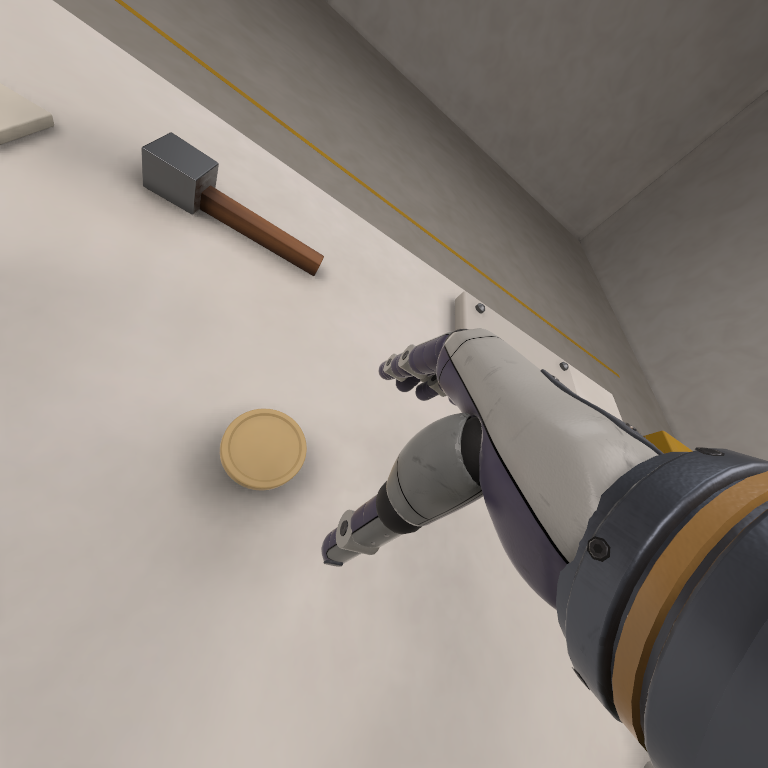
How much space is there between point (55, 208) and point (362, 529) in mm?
451

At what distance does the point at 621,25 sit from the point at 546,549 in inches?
309.13

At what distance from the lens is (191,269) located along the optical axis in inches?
14.49

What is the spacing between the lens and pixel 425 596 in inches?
13.21

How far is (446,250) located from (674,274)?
14.882 ft

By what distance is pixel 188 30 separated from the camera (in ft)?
7.33

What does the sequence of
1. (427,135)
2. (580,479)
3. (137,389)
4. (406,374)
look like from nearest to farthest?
(580,479), (406,374), (137,389), (427,135)

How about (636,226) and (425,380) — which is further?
(636,226)

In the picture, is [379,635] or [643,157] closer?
[379,635]

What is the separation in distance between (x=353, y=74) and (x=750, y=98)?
646.6 centimetres

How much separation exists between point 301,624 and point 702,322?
6.12 metres

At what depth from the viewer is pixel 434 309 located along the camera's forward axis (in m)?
0.62

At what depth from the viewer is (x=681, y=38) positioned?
4.59m

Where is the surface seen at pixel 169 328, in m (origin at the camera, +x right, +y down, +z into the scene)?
(-0.226, -0.058, 0.322)

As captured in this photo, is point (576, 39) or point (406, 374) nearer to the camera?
point (406, 374)

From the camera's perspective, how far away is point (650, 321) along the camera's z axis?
487.9cm

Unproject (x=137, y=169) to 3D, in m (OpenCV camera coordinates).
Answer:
(-0.317, -0.276, 0.393)

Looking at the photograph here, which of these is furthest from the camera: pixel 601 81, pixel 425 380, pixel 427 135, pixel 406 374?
pixel 601 81

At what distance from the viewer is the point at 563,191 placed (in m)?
6.32

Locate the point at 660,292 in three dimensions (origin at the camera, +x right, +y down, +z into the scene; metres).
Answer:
(4.463, -1.477, 4.940)

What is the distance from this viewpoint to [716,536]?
47 mm

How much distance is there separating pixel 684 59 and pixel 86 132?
8.15 meters

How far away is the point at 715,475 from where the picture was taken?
0.05m
